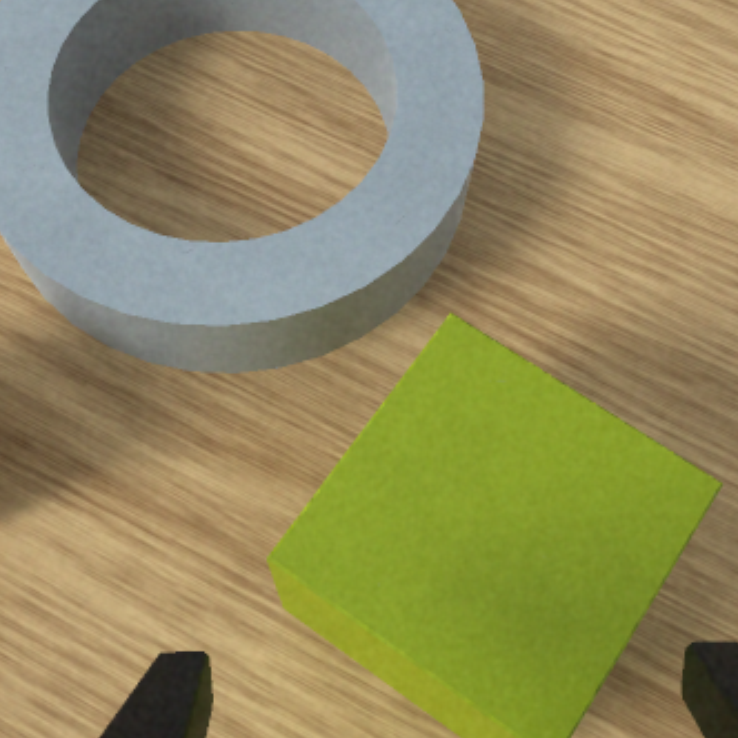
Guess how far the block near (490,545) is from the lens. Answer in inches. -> 5.6in
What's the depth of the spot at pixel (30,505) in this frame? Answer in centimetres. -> 19.3cm
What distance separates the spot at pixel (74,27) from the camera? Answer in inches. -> 8.4in
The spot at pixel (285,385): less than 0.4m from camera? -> yep
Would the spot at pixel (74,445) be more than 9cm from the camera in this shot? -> yep
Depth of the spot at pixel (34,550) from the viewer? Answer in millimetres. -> 189mm
